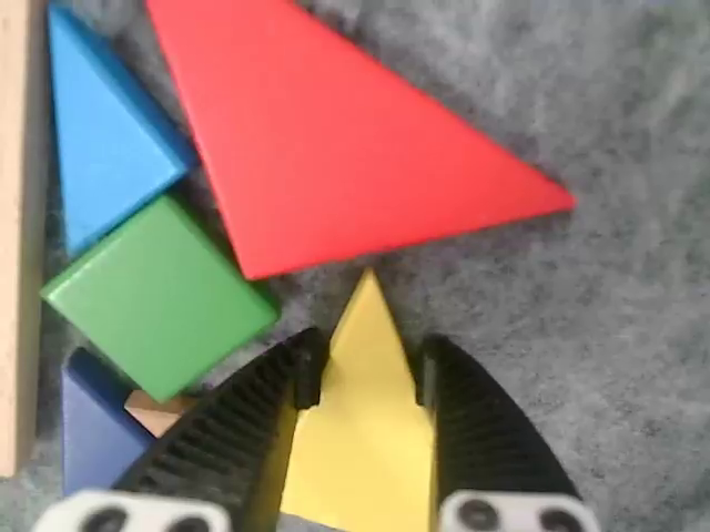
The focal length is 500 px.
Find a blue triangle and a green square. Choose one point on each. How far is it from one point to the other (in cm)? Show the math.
Blue triangle: at (105, 132), depth ~ 8.9 cm
Green square: at (156, 294), depth ~ 10.2 cm
Gap across the image ~ 3.0 cm
Depth gap = 10.2 - 8.9 = 1.3 cm
Distance = sqrt(gap across the image**2 + depth gap**2) = sqrt(3.0**2 + 1.3**2) = 3.3 cm
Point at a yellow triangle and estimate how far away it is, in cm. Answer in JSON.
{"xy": [361, 443], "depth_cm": 12.3}
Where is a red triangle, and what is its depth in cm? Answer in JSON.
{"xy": [332, 144], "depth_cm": 8.8}
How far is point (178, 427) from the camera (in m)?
0.090
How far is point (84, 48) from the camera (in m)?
0.084
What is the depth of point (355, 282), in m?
0.111
